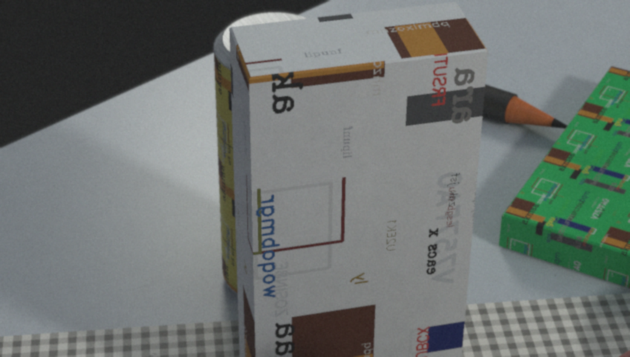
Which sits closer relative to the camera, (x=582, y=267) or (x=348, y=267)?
(x=348, y=267)

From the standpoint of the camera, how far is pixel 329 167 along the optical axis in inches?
22.20

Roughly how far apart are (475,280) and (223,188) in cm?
13.6

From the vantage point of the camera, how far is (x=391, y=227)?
58.8cm

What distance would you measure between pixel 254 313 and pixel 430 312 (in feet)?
0.252

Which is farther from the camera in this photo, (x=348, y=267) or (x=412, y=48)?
(x=348, y=267)

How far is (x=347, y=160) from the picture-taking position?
56.4 centimetres

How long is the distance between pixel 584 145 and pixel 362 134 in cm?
24.9

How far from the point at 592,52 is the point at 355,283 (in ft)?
1.151

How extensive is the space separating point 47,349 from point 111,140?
0.563 feet

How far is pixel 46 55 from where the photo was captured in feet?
6.881

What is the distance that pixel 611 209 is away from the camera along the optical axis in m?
0.728

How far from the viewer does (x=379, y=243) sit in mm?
592

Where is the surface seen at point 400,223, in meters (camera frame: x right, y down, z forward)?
(0.034, 0.018, 0.588)

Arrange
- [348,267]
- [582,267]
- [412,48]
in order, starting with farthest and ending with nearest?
[582,267], [348,267], [412,48]

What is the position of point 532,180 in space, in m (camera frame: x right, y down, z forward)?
(0.111, 0.001, 0.747)

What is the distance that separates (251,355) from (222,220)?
85 mm

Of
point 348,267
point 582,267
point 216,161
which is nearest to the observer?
point 348,267

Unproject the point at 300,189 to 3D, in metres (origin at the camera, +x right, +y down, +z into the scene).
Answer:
(-0.006, 0.004, 0.566)

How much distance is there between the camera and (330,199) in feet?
1.879

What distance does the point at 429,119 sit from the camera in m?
0.562

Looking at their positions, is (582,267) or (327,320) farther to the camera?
(582,267)

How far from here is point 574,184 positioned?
745 mm
